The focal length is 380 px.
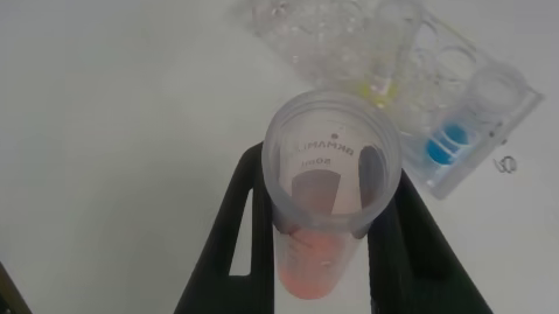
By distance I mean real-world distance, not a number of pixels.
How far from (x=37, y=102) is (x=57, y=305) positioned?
202 mm

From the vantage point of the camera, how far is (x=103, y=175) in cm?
34.7

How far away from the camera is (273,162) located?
9.4cm

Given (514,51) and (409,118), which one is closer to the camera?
(409,118)

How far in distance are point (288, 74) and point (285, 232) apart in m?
0.291

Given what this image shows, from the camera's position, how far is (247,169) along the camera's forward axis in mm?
112

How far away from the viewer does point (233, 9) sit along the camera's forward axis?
41.1 cm

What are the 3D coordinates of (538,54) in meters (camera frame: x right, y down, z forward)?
(0.252, -0.100, 0.365)

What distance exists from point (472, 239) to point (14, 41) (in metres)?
0.495

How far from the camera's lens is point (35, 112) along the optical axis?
37.9 centimetres

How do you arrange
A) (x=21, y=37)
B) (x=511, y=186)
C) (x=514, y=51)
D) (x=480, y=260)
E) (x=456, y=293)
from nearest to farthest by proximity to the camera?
(x=456, y=293), (x=480, y=260), (x=511, y=186), (x=514, y=51), (x=21, y=37)

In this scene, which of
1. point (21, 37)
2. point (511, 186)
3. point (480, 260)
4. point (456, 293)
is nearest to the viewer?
point (456, 293)

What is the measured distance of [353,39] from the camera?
1.150 feet

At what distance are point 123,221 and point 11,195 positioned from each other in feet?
0.366

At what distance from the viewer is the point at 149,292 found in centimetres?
30.4

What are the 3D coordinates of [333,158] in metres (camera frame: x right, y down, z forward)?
(0.017, 0.000, 0.117)

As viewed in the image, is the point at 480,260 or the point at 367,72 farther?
the point at 367,72

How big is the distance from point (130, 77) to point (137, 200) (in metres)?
0.130

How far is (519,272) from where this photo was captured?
29.1 centimetres

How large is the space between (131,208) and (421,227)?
0.298m

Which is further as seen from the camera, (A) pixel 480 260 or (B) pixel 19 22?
(B) pixel 19 22

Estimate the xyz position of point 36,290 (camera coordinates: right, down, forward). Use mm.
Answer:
(-201, 110, 310)

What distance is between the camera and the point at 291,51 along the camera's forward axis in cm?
38.3
